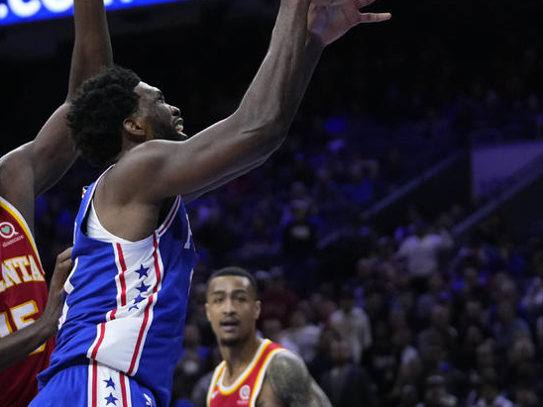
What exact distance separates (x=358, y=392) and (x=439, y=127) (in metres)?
9.21

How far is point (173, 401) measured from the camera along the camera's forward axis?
11668 mm

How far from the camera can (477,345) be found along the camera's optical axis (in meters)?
11.5

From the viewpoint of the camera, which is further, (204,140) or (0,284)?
(0,284)

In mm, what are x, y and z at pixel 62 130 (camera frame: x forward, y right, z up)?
(4655, -714, 252)

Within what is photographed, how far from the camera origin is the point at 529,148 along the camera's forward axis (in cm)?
1852

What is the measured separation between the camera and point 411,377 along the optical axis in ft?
36.5

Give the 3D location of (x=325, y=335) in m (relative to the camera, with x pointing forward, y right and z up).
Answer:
(11.59, 0.45, -1.11)

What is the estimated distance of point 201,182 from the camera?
11.5 feet

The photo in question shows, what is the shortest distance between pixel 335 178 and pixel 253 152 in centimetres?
1454

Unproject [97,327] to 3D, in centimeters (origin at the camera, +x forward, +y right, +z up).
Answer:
(367, -47, -33)

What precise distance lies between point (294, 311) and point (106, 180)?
8975 millimetres

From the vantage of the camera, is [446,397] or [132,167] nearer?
[132,167]

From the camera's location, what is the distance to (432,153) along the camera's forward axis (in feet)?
61.9

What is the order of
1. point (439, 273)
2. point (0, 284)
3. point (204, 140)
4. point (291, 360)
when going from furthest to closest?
point (439, 273)
point (291, 360)
point (0, 284)
point (204, 140)

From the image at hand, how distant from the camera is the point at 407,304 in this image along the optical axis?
42.2ft

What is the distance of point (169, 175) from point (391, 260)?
10668mm

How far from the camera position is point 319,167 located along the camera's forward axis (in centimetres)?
1823

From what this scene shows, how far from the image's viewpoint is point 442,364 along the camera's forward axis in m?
11.4

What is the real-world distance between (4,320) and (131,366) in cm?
66

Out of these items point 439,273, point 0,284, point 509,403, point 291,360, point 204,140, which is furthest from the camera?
point 439,273

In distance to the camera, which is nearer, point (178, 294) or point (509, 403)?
point (178, 294)

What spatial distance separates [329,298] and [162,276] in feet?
31.0
